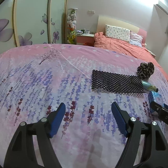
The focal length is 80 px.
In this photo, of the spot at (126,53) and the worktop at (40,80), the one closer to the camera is the worktop at (40,80).
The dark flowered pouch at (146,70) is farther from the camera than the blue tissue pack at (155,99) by 5.5 centimetres.
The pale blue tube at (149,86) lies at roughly 18.4 centimetres from the camera.
